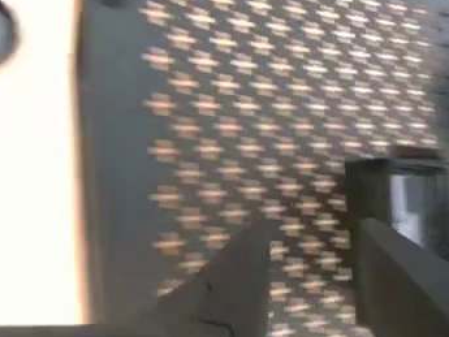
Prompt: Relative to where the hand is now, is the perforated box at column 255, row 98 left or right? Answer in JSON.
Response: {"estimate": "left"}

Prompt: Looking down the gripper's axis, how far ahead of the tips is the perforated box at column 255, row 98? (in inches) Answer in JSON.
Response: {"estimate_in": 2.4}

